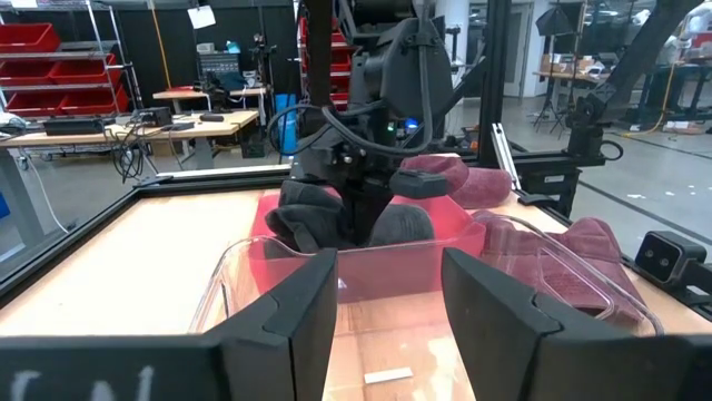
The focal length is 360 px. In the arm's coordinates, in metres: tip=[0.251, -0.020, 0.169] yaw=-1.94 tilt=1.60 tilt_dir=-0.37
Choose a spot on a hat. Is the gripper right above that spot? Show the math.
Hat: at (323, 217)
Where the gripper would land: below the image
Offset right in the image ≈ -0.052 m
Offset up in the image ≈ 0.256 m
Image right, in the arm's axes = (cos(yaw), sin(yaw)) = (cos(-1.94), sin(-1.94)) = (-0.361, -0.933)
Image up, in the arm's axes = (-sin(yaw), cos(yaw)) = (0.933, -0.361)
Move = offset right * image right + offset up * image up = -0.052 * (-0.361, -0.933) + 0.256 * (0.933, -0.361) = (0.258, -0.044) m
Goal = tip + move = (0.251, -0.020) + (0.258, -0.044) = (0.509, -0.064) m
Length of the move = sqrt(0.258^2 + (-0.044)^2) = 0.262 m
Lined up (within 0.02 m)? 0.262 >= 0.02, so no
